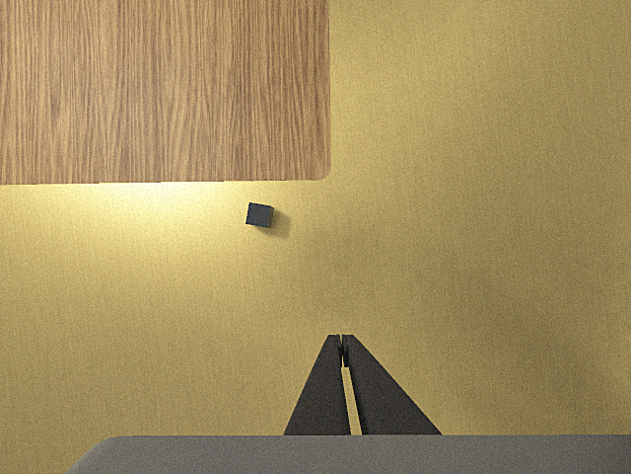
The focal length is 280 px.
Is the cube at (259, 215) less than 40 cm from the camera? (Y/N)
Answer:
Y
More than 16 cm between the camera and point (305, 248)? (Y/N)
Answer:
Y
From the cube at (259, 215), how far is point (113, 360)? Roughly is fine. Tell me briefly.
Answer:
distance from the cube at (259, 215) to point (113, 360) is roughly 19 cm
Tell me the distance from the viewpoint to point (566, 162). Roughly is fine. Tell me briefly.
Answer:
In this image, the depth of point (566, 162) is roughly 25 cm.
Given 20 cm, is point (22, 33) nearer the camera than that? (Y/N)
Answer:
N
I'd like the distance from the camera to point (508, 377). Roughly is fine. Tell me briefly.
Answer:
The estimated depth of point (508, 377) from the camera is 25 cm.
how far away is point (113, 360) from the camera in this shot
Roughly is fine. Tell me briefly.
Answer:
Point (113, 360) sits 26 cm from the camera.
Report the point-to-point distance between point (508, 377) and point (22, 33). Roughly is fine. Tell me briefly.
Answer:
The real-world distance between point (508, 377) and point (22, 33) is approximately 53 cm.
